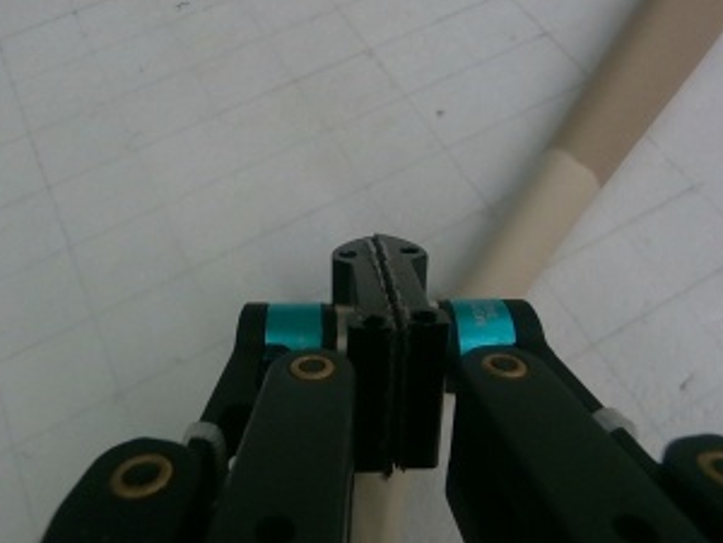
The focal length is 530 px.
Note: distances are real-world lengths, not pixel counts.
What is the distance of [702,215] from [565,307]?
1.71 inches

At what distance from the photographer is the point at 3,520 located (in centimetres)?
9.7

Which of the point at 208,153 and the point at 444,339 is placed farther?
the point at 208,153

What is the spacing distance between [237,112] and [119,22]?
52 mm

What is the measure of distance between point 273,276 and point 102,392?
4.4 cm

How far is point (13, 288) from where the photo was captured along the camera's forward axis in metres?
0.116

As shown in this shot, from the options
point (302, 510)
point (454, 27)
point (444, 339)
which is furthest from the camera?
point (454, 27)

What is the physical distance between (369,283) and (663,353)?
2.85 inches

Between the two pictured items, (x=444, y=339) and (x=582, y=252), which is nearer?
(x=444, y=339)

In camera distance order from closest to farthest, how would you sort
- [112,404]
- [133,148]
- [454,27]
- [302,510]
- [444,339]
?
[302,510] → [444,339] → [112,404] → [133,148] → [454,27]

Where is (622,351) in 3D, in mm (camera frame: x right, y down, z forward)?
(56, 17, 117)

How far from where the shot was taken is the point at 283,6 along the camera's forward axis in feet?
0.509

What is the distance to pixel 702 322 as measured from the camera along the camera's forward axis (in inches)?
4.75

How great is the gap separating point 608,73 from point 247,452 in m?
0.141

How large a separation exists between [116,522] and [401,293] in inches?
1.95

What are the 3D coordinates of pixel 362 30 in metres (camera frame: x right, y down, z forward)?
(0.000, -0.070, 0.152)

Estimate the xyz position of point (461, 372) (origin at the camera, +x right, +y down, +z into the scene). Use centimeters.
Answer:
(1.3, 1.3, 7.0)

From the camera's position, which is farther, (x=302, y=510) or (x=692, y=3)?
(x=692, y=3)

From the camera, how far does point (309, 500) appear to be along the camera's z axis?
4.9 centimetres

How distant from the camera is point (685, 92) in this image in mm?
147

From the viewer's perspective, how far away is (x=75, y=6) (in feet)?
0.501

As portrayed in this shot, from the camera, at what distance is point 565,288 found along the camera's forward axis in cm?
12.2

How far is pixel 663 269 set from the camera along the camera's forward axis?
125mm
